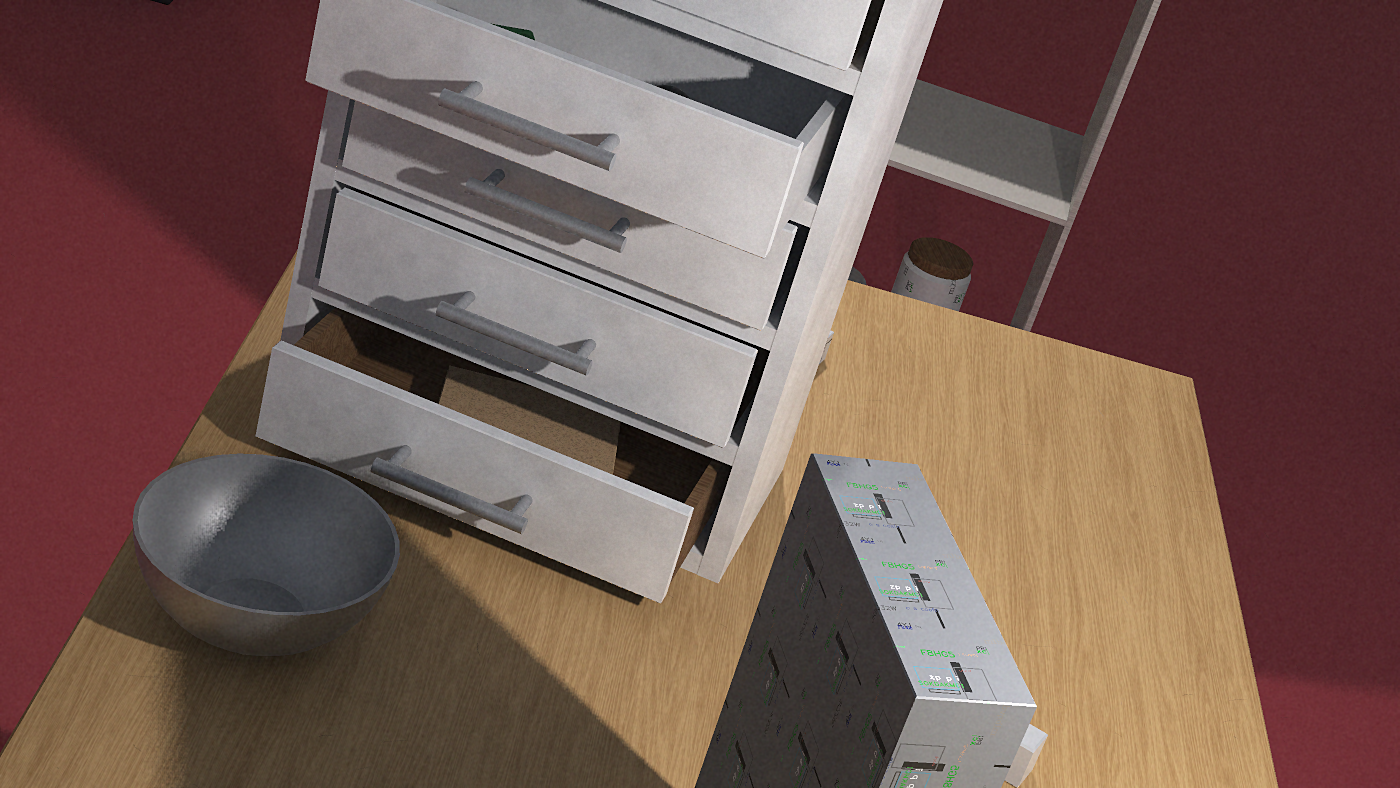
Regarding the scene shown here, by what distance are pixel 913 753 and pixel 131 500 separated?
1659 millimetres

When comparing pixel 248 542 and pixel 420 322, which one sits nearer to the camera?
pixel 248 542

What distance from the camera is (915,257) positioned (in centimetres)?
255.8

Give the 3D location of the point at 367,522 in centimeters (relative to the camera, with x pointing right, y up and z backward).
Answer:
(-21.3, -8.2, -138.6)

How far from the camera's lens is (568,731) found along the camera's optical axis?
4.422 feet

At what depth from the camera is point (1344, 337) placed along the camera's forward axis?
373.7 centimetres

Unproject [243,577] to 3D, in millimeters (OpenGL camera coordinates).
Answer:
(-293, -118, -1385)

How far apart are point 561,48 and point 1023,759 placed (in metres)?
0.566

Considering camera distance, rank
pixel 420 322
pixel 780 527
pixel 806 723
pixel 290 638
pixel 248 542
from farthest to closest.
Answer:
pixel 780 527 > pixel 420 322 > pixel 248 542 > pixel 290 638 > pixel 806 723

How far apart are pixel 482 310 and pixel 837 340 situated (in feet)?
1.599

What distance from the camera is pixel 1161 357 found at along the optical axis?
3.481m

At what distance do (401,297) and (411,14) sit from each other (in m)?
0.255

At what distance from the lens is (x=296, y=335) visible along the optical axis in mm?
1539

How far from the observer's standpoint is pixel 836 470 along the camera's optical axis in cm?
110.8

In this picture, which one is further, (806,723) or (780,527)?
(780,527)

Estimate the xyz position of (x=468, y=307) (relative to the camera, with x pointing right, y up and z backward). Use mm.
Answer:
(-158, 59, -1473)

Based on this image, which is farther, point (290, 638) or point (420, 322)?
point (420, 322)

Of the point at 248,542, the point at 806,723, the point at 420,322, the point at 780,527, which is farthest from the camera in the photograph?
the point at 780,527

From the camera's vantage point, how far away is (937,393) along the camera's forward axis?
1.844m

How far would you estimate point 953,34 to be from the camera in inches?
177.91

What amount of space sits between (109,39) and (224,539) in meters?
2.255

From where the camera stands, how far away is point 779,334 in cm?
142.5

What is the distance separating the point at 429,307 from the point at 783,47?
323 millimetres
